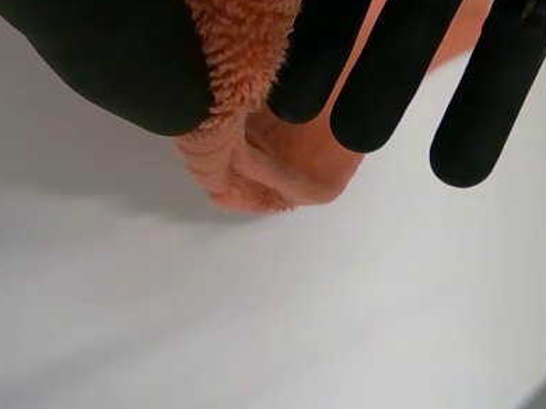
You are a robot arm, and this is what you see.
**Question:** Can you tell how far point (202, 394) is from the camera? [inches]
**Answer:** Looks like 8.8 in.

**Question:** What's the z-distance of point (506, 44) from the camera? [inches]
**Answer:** 4.4 in.

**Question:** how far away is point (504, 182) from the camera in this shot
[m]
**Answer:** Maybe 0.428 m.

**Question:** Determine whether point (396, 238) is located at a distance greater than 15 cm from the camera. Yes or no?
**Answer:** yes

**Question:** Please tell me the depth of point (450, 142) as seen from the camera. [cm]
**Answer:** Around 12.0 cm.

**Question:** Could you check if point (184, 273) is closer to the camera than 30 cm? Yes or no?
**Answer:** yes

